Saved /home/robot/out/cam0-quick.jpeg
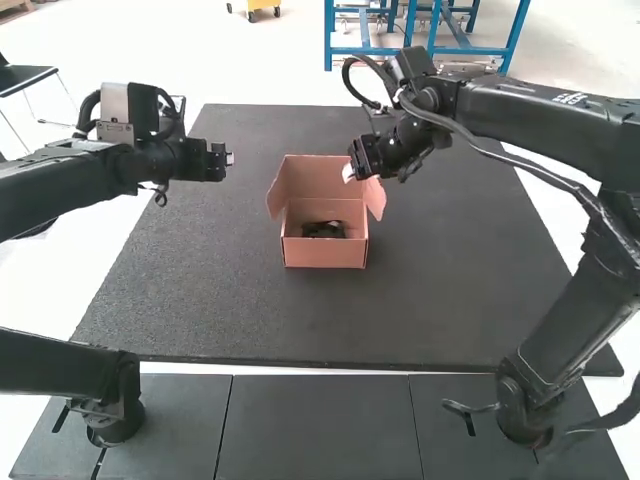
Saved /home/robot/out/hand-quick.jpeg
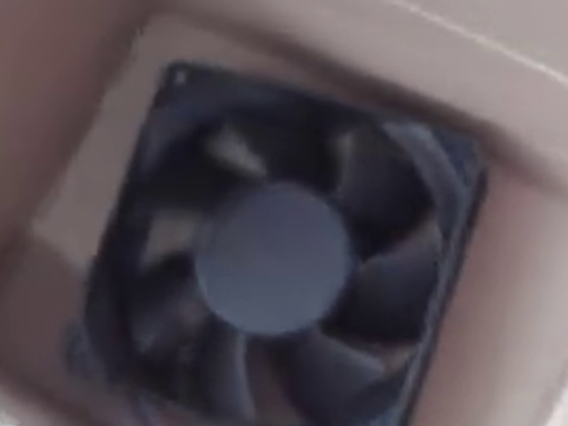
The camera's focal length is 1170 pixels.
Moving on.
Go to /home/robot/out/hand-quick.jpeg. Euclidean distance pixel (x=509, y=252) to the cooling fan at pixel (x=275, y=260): 7 cm
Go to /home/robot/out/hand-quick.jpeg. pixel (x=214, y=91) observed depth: 31 cm
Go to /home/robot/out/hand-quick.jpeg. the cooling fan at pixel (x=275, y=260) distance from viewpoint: 30 cm
